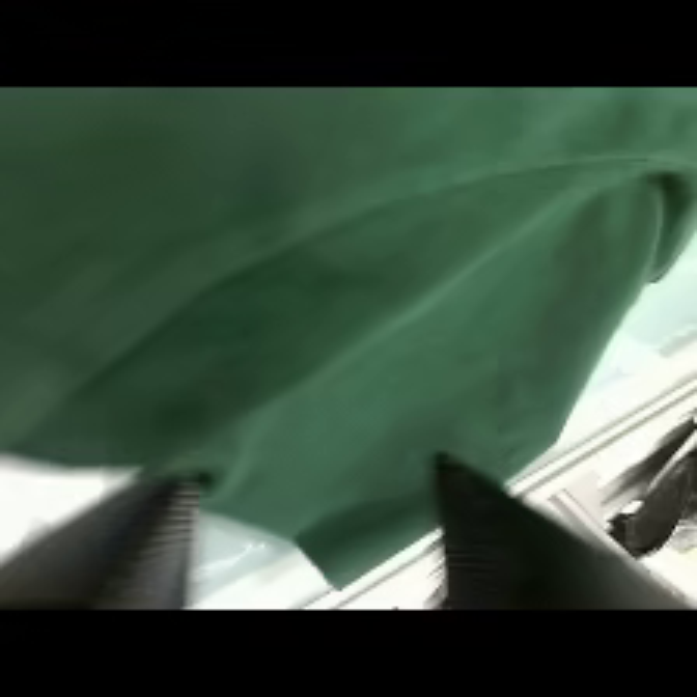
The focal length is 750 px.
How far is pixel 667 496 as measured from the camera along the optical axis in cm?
54.3
